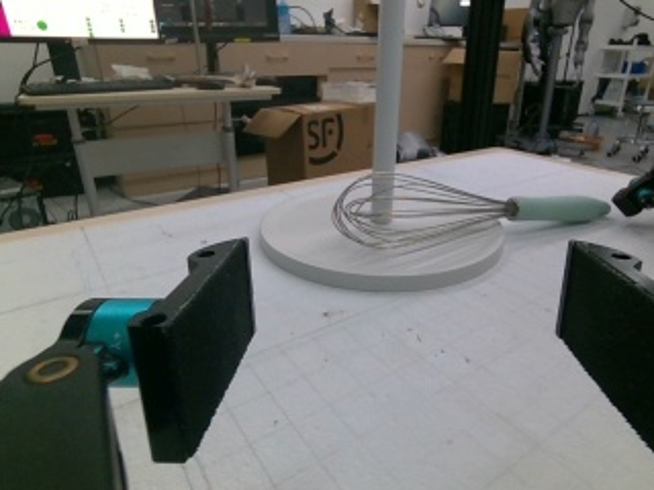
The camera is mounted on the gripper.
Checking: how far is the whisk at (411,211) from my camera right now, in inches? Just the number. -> 16.2
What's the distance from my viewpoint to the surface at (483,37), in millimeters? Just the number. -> 1634
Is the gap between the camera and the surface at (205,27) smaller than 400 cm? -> yep
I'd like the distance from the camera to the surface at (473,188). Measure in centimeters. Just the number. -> 50.8
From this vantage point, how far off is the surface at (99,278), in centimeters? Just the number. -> 32.6
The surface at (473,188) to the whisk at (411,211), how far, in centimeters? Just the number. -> 13.7
